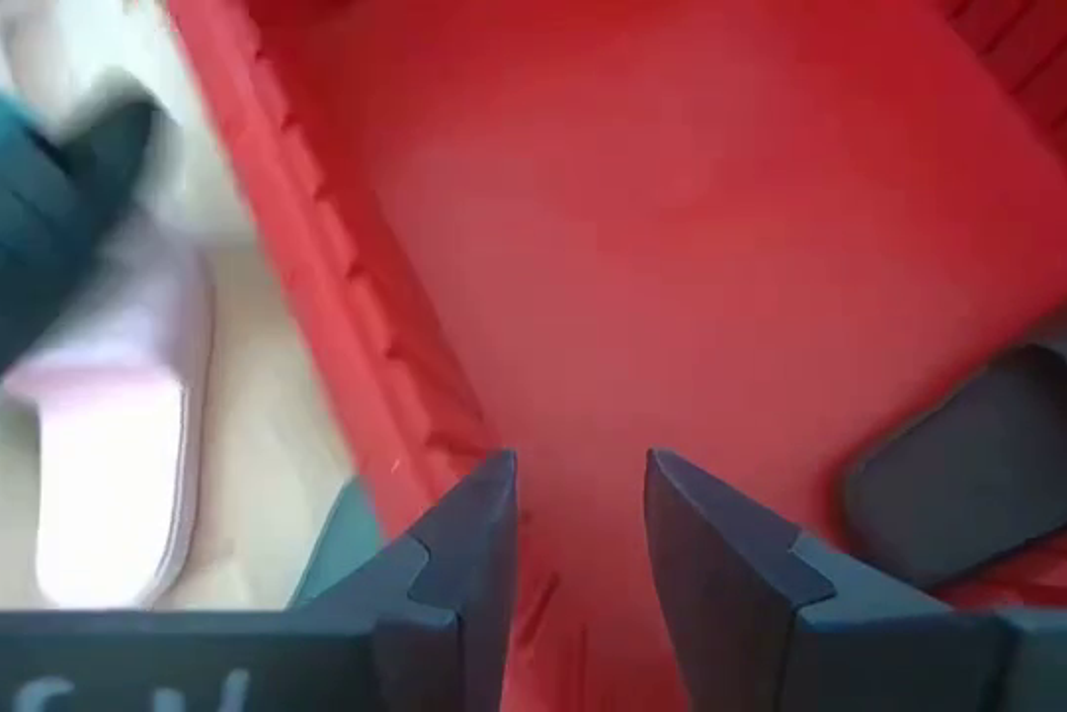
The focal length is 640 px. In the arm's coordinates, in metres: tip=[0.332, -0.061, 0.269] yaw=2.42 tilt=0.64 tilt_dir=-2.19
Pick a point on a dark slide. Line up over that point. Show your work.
Dark slide: pixel (1036, 453)
Where the gripper would land: (584, 523)
Gap right in the image ~ 0.236 m
Gap up in the image ~ 0.033 m
Image right, in the arm's axes = (cos(yaw), sin(yaw)) = (cos(2.42), sin(2.42)) = (-0.751, 0.661)
Image up, in the arm's axes = (-sin(yaw), cos(yaw)) = (-0.661, -0.751)
Move = gap right * image right + gap up * image up = 0.236 * (-0.751, 0.661) + 0.033 * (-0.661, -0.751) = (-0.199, 0.131) m
Target = tip + move = (0.332, -0.061) + (-0.199, 0.131) = (0.133, 0.070) m
Length of the move = sqrt((-0.199)**2 + 0.131**2) = 0.238 m
Lined up before the move (within 0.02 m)? 0.238 >= 0.02, so no
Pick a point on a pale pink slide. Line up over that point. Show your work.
Pale pink slide: pixel (113, 374)
Where the gripper would land: (584, 523)
Gap right in the image ~ -0.267 m
Gap up in the image ~ 0.081 m
Image right, in the arm's axes = (cos(yaw), sin(yaw)) = (cos(2.42), sin(2.42)) = (-0.751, 0.661)
Image up, in the arm's axes = (-sin(yaw), cos(yaw)) = (-0.661, -0.751)
Move = gap right * image right + gap up * image up = -0.267 * (-0.751, 0.661) + 0.081 * (-0.661, -0.751) = (0.147, -0.237) m
Target = tip + move = (0.332, -0.061) + (0.147, -0.237) = (0.479, -0.298) m
Length of the move = sqrt(0.147**2 + (-0.237)**2) = 0.279 m
Lined up before the move (within 0.02 m)? 0.279 >= 0.02, so no
